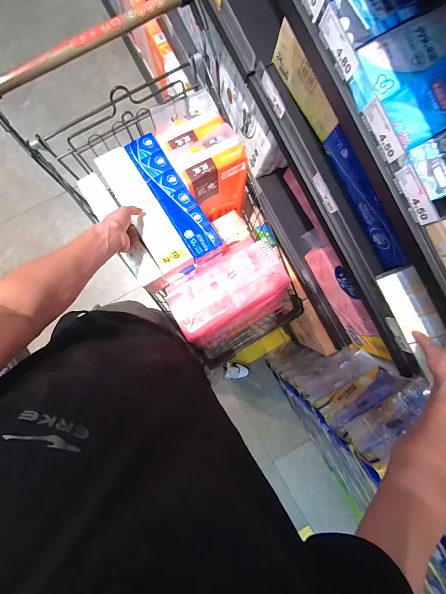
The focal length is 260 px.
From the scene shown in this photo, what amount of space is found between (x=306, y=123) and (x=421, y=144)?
293 mm

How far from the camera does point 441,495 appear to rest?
33.2 cm

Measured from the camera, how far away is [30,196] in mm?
1320

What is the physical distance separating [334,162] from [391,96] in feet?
0.698

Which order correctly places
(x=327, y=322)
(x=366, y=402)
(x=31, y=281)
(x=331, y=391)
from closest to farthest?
(x=31, y=281) < (x=366, y=402) < (x=331, y=391) < (x=327, y=322)

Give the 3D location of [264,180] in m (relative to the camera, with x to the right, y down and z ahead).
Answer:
(0.152, -0.424, 0.941)

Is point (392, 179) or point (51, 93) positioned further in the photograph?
point (51, 93)

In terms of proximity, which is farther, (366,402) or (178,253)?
(366,402)

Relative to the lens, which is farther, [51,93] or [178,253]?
[51,93]

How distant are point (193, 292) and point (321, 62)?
45.4 centimetres

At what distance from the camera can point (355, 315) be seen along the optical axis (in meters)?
0.810

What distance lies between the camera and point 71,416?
17.6cm

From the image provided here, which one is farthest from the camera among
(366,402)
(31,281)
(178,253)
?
(366,402)

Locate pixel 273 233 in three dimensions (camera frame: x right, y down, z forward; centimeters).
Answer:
(18.0, -22.8, 93.4)

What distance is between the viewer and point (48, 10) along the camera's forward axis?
52.83 inches

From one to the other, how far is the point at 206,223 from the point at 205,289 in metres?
0.149

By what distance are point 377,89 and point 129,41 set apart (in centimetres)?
132.8

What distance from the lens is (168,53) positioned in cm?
96.0

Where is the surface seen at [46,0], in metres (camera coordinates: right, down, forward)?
(-0.900, -1.516, 1.324)

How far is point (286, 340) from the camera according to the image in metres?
1.416

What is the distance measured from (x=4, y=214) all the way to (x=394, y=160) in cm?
165.4

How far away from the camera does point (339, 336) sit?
3.027ft

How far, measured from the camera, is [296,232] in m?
0.939
